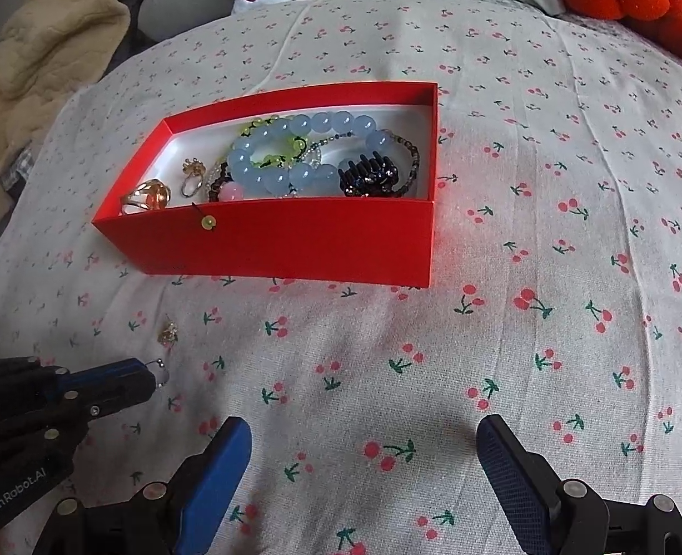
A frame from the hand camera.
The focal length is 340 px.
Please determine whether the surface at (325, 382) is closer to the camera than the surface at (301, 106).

Yep

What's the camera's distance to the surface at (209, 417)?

5.4 inches

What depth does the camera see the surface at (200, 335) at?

6.4 inches

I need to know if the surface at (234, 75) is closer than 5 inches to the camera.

Nope

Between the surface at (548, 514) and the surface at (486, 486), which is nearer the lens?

The surface at (548, 514)

